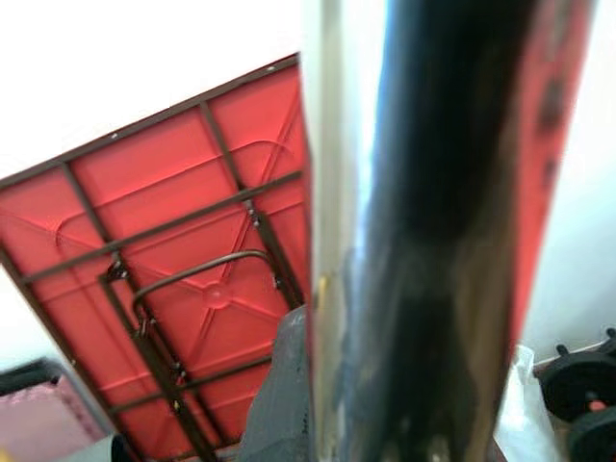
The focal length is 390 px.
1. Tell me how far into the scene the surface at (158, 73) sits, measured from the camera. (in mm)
Its depth is about 813 mm.
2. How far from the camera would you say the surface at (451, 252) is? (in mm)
60 mm from the camera.
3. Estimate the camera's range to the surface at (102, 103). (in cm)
Approximately 82.9 cm.
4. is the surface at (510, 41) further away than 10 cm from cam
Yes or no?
no
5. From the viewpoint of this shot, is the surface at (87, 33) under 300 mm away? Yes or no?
no
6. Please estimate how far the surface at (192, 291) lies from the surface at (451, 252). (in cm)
About 93.1 cm.
